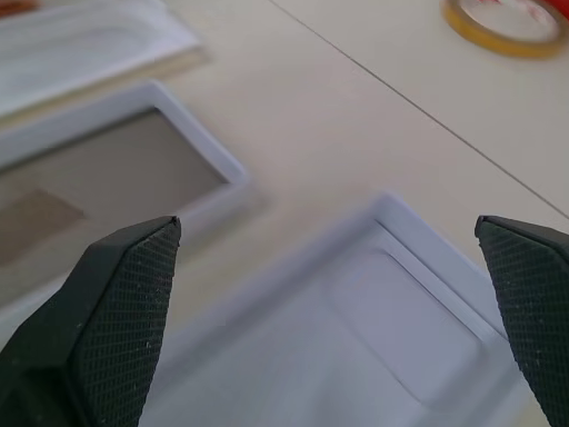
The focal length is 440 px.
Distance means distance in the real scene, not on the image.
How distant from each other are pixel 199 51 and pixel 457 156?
18.9 cm

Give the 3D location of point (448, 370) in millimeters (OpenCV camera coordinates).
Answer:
(69, 66, 184)

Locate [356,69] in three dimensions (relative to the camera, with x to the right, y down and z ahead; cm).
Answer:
(5.2, -10.4, 31.2)

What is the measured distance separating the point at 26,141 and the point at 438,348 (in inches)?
9.09

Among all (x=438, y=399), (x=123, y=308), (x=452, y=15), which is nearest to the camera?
(x=123, y=308)

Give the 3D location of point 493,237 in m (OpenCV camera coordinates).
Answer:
(0.046, 0.005, 0.095)

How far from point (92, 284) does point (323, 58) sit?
285 mm

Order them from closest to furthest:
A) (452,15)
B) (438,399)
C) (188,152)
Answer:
1. (438,399)
2. (188,152)
3. (452,15)

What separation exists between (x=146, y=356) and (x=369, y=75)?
27.5 cm

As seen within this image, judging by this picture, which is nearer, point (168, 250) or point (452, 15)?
point (168, 250)

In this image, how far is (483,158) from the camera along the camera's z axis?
0.873 ft

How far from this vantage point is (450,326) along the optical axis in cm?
19.6

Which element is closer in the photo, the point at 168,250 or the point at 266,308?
the point at 168,250

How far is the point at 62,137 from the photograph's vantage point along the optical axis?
0.796ft

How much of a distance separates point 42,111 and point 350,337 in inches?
8.73

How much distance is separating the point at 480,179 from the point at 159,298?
221 millimetres

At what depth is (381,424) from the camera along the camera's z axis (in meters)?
0.170

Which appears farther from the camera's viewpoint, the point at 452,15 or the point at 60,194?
the point at 452,15

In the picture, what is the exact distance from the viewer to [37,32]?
304mm

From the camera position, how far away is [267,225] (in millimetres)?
222

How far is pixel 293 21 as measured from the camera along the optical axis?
34.3 cm

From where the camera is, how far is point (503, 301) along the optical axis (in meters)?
0.091

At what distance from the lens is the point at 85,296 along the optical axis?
2.55 inches
